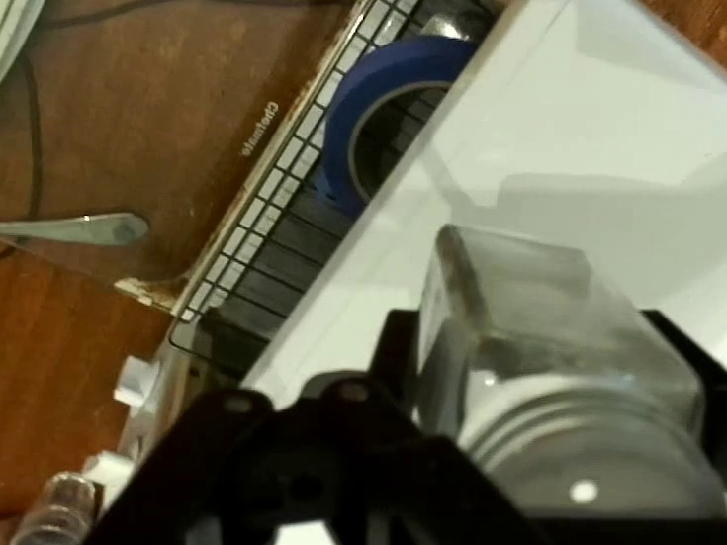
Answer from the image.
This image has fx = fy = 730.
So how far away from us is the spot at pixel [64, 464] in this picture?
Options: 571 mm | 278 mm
571 mm
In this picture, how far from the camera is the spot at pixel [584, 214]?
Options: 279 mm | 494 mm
279 mm
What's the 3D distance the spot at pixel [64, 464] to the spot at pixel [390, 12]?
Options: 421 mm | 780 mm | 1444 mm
421 mm
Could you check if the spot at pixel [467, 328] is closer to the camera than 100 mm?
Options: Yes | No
No
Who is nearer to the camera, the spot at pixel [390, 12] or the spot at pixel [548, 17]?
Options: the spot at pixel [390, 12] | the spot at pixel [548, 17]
the spot at pixel [548, 17]
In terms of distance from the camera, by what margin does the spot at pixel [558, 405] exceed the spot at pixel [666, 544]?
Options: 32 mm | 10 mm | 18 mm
32 mm
